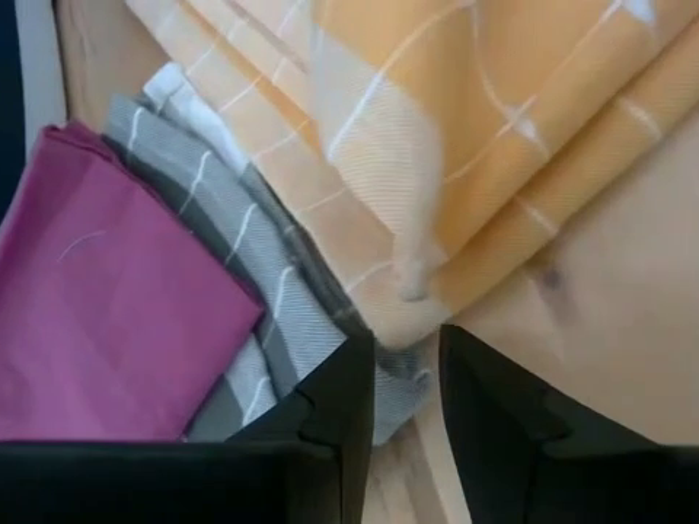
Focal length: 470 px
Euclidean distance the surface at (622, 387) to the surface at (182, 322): 146 millimeters
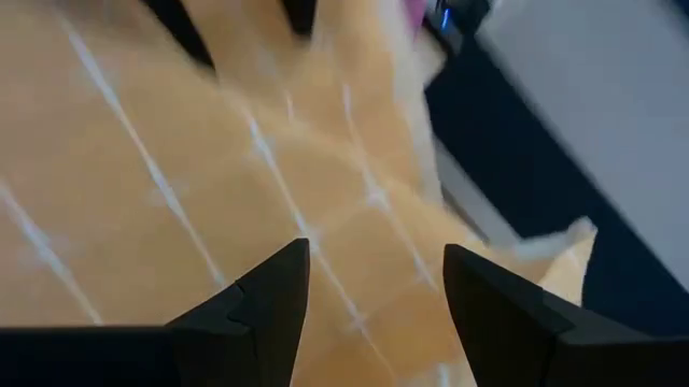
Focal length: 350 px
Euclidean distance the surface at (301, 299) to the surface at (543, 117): 168 millimeters
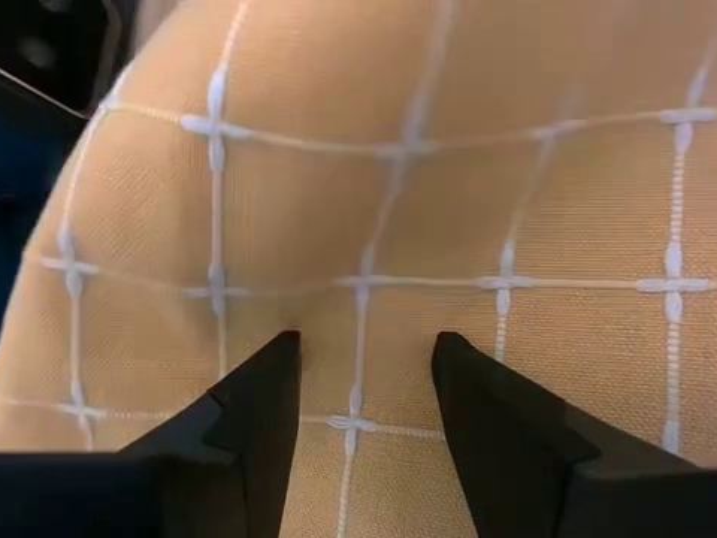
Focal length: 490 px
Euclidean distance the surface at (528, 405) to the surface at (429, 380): 34 millimeters
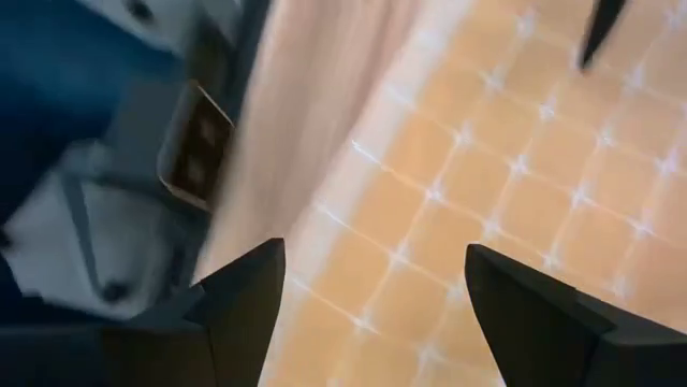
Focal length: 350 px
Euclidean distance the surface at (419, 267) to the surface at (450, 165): 52 millimeters
